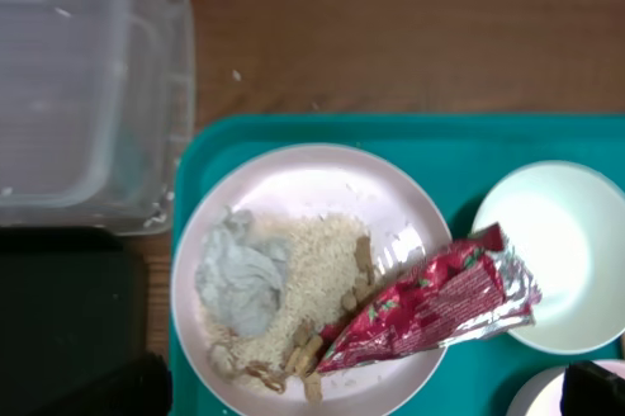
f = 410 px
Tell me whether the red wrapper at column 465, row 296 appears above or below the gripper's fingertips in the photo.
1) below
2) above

2

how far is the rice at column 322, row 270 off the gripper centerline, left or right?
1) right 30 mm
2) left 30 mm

2

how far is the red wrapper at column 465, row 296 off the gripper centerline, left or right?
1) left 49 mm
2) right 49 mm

2

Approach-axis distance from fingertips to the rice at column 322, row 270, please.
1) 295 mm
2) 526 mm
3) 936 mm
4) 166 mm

4

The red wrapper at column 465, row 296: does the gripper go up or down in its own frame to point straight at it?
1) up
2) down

2

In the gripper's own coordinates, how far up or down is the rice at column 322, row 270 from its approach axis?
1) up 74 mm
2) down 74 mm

2

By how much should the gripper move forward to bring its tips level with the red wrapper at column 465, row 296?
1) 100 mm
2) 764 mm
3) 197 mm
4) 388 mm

1

